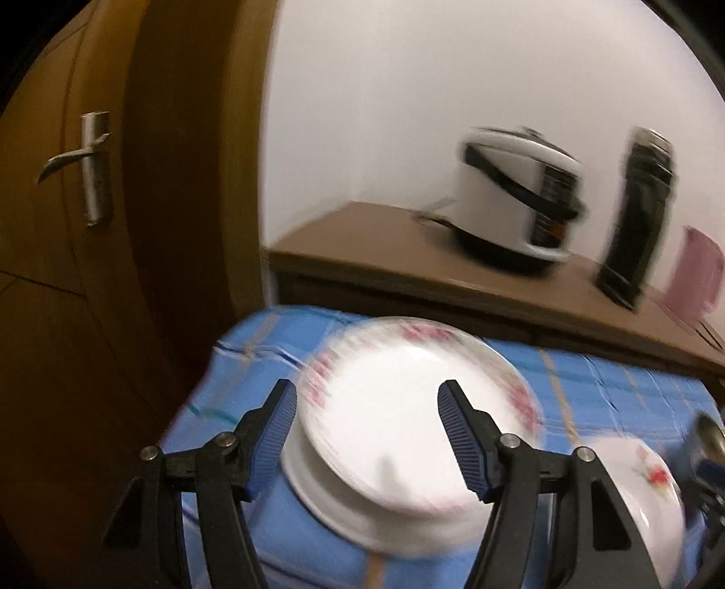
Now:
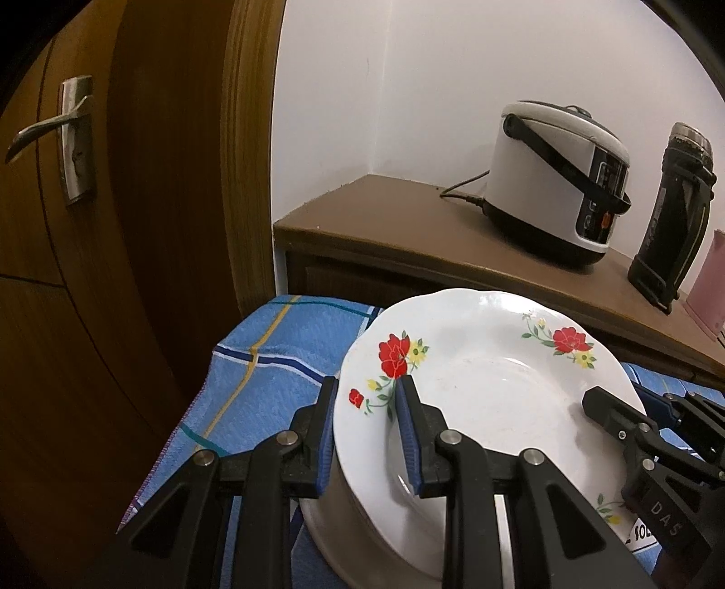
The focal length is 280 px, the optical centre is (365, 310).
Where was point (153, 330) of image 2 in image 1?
[159, 339]
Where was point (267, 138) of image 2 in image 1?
[259, 177]
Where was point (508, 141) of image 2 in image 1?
[465, 167]
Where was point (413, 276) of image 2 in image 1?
[381, 290]
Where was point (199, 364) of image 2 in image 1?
[200, 369]
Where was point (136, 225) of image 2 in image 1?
[148, 246]
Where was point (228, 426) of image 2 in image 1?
[229, 399]
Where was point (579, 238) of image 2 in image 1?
[532, 248]
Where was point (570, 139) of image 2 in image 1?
[519, 161]
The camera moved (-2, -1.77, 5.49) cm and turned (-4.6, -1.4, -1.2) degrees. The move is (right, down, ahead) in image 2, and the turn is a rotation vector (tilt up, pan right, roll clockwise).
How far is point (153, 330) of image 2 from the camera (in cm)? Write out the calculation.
In image 1: (159, 339)
Lens distortion: too large to triangulate
Depth by eye ≈ 31.7 cm
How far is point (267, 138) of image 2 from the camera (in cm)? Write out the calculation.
In image 1: (259, 177)
Lens distortion: too large to triangulate
Depth by eye ≈ 19.6 cm
